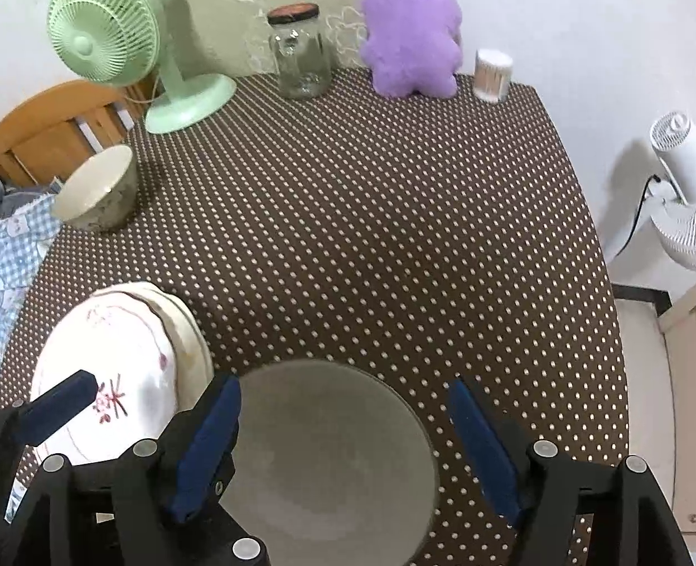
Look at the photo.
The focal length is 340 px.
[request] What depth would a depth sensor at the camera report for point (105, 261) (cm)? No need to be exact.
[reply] 33 centimeters.
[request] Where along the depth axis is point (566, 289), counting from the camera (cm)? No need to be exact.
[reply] 27 centimeters.
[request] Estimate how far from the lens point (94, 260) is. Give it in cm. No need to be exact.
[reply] 34 centimeters.
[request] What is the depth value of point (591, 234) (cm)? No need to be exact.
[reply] 30 centimeters.
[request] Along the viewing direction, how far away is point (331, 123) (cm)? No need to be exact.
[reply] 41 centimeters.
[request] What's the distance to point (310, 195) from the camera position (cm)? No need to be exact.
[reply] 35 centimeters.
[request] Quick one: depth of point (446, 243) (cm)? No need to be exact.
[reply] 30 centimeters.
